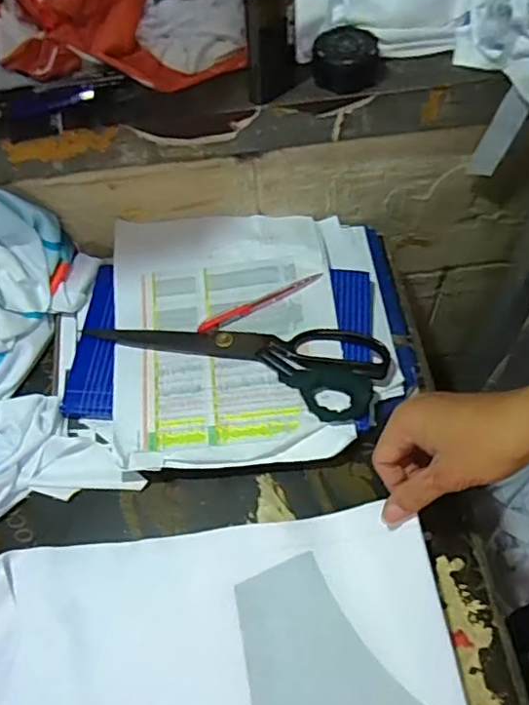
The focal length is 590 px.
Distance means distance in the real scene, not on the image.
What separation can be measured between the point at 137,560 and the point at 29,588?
92mm

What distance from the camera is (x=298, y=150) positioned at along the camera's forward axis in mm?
584

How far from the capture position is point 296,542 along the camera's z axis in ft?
1.556

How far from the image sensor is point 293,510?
0.511m

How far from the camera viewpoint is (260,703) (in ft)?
1.396

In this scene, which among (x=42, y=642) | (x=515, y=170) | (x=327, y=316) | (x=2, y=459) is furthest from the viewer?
(x=515, y=170)

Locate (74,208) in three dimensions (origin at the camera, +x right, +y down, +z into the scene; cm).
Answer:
(-19.4, -14.6, 60.8)

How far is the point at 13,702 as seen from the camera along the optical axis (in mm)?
433

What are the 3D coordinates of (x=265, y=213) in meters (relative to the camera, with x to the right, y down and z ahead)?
(0.001, -0.149, 0.648)

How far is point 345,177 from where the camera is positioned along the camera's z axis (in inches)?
24.58

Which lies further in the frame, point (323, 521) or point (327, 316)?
point (327, 316)

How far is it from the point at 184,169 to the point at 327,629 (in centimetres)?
43.6

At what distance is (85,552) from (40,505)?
0.215 ft

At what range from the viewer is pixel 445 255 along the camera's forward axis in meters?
0.744

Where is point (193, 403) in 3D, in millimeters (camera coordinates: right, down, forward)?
(-65, 47, 539)

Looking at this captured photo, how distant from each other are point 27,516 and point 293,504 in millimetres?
238

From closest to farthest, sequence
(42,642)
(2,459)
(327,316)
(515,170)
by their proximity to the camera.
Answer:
1. (42,642)
2. (2,459)
3. (327,316)
4. (515,170)

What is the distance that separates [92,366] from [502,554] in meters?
0.837

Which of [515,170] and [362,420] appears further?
[515,170]

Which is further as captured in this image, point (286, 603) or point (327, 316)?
point (327, 316)

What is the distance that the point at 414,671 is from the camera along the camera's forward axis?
0.426 metres

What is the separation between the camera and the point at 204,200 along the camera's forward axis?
623mm

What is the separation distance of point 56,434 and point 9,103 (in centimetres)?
29.6
